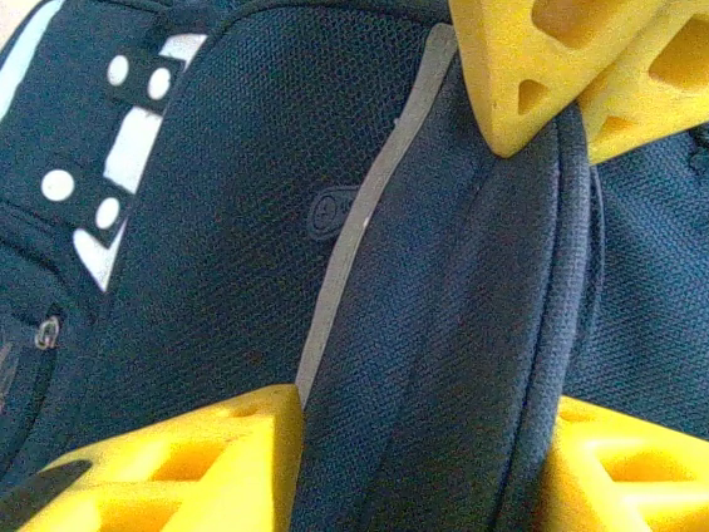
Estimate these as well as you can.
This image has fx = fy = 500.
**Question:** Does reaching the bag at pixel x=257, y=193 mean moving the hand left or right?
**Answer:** left

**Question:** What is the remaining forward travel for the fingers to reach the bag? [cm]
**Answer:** 5.2 centimetres

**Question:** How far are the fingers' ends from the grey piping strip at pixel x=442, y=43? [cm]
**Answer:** 7.7 centimetres

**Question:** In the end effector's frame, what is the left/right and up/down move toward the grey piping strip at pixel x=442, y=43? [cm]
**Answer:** 0.8 centimetres right / 6.2 centimetres up

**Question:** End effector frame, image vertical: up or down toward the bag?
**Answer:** up

